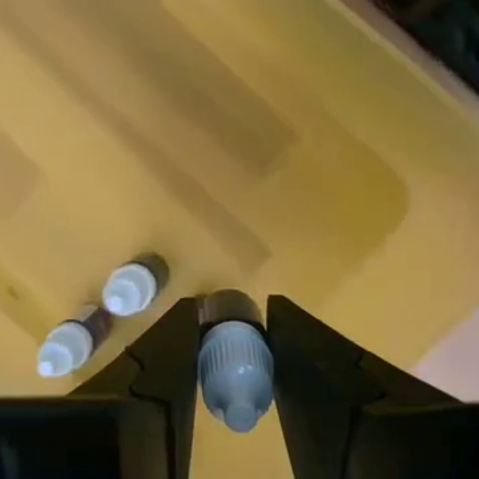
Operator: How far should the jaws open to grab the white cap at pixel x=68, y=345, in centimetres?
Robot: 1.6
